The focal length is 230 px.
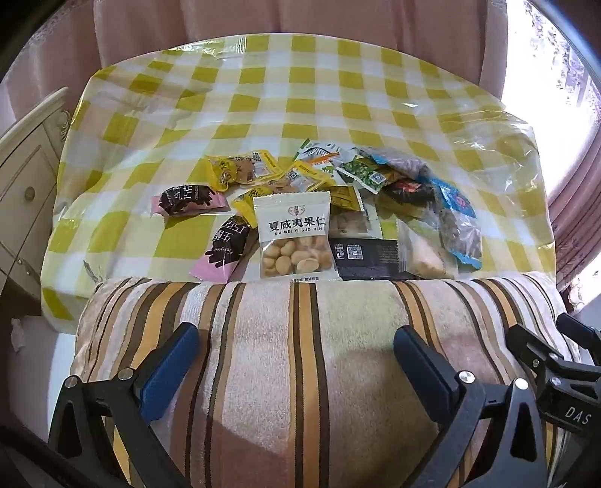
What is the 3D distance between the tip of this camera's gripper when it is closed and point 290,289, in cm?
1.8

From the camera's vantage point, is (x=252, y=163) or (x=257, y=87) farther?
(x=257, y=87)

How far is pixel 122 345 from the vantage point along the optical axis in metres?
0.100

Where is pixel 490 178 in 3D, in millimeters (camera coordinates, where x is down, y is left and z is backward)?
(-154, -373, -315)

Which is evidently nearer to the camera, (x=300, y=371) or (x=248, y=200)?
(x=300, y=371)

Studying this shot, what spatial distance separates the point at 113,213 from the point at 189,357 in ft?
0.813

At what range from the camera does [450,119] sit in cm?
36.2

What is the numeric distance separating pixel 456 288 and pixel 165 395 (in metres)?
0.180

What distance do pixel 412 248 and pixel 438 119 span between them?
41.7 centimetres

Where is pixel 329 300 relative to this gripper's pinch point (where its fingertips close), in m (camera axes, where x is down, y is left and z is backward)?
(-0.010, -0.018, 0.000)

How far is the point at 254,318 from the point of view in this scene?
0.121 meters

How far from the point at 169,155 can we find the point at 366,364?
0.370 meters

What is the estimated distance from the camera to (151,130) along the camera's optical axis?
0.318 m

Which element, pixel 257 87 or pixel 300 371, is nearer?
pixel 300 371

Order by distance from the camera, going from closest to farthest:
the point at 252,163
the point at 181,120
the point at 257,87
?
1. the point at 252,163
2. the point at 181,120
3. the point at 257,87

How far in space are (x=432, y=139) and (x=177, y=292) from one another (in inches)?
19.83

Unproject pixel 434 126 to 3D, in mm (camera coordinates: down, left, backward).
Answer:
(-289, -302, -385)

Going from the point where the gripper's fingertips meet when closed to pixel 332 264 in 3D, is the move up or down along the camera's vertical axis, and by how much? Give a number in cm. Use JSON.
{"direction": "up", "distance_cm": 2.9}

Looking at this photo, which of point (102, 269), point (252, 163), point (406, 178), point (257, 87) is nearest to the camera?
point (102, 269)

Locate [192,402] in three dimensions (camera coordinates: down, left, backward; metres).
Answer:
(0.066, 0.048, -0.083)

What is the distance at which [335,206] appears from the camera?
214 mm

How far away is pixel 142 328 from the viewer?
0.109 metres

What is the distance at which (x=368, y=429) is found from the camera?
77 millimetres

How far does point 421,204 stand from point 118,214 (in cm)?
36.7

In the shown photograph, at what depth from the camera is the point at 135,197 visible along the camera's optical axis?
0.242 meters

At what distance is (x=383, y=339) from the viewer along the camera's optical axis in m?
0.111

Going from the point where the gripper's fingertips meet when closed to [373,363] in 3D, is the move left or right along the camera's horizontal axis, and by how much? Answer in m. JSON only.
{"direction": "right", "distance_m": 0.038}
